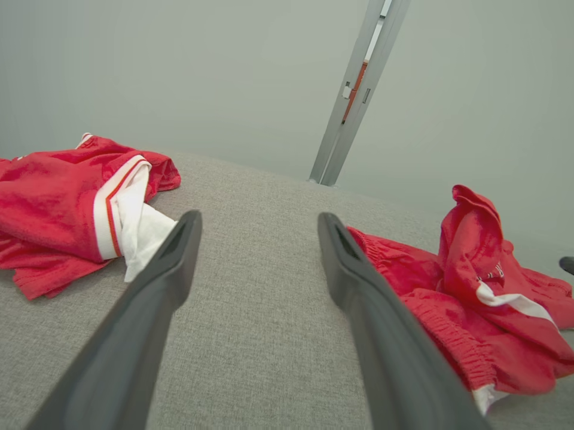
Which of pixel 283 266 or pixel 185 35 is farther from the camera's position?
pixel 185 35

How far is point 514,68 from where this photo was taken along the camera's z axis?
68.5 cm

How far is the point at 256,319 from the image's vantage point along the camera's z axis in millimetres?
230

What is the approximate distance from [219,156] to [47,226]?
615 mm

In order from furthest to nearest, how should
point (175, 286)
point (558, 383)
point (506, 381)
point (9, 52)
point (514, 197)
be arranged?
1. point (514, 197)
2. point (9, 52)
3. point (558, 383)
4. point (506, 381)
5. point (175, 286)

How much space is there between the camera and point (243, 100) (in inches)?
27.95

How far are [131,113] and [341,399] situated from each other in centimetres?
78.5

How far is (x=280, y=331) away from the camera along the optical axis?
0.748 ft

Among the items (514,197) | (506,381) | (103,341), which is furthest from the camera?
(514,197)

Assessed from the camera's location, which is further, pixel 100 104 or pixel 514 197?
pixel 514 197

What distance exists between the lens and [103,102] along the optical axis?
696mm

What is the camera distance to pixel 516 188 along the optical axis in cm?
83.9

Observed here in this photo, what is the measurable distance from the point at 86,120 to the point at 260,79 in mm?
489

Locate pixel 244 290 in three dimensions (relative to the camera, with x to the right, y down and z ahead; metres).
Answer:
(-0.036, 0.064, 0.249)

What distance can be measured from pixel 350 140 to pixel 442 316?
0.620 metres

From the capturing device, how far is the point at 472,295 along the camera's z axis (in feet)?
0.731

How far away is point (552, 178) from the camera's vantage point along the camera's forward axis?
82.5 cm

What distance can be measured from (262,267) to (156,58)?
63.8 cm

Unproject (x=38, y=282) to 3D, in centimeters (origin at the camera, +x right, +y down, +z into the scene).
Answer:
(-17.4, 4.8, 18.3)

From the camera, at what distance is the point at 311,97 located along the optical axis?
0.712 metres

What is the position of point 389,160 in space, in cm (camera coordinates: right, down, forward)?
(26.7, -14.4, 79.8)

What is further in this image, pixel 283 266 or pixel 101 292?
pixel 283 266

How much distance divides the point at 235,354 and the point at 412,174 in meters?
0.746
